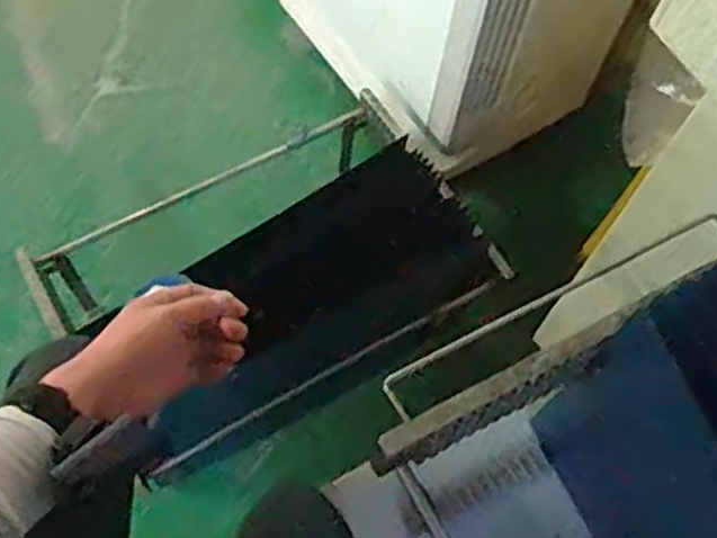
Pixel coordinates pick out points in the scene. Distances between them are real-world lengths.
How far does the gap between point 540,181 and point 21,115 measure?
1.041 metres

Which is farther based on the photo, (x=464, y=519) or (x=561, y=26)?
(x=561, y=26)

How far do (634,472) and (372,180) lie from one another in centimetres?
60.6

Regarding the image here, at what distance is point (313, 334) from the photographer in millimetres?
1304

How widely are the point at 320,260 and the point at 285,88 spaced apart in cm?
61.0

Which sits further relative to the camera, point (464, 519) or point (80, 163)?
point (80, 163)

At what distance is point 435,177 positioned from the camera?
52.05 inches

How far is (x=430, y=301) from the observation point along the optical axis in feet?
4.508

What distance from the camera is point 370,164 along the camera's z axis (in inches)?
50.60

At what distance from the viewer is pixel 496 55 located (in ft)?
4.158

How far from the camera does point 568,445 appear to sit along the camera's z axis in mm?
885

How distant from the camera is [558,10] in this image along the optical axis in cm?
139.9

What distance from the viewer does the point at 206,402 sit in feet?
4.036

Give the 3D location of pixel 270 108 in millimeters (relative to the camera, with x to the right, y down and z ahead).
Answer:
(-191, -348, 1752)

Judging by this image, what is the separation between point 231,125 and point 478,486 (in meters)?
1.074

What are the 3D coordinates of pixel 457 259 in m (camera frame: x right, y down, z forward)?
(0.165, -0.016, 1.364)

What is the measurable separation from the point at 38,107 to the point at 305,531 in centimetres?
119.4

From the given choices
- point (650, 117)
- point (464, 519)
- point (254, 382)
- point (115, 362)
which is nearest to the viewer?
point (115, 362)

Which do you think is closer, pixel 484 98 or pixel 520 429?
pixel 520 429

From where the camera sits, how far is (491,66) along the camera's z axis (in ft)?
4.232

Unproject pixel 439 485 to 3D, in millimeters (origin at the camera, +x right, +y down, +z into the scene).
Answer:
(89, 238, 893)

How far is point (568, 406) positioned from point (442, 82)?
0.652 meters

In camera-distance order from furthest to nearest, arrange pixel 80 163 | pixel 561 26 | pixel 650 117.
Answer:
pixel 80 163, pixel 561 26, pixel 650 117
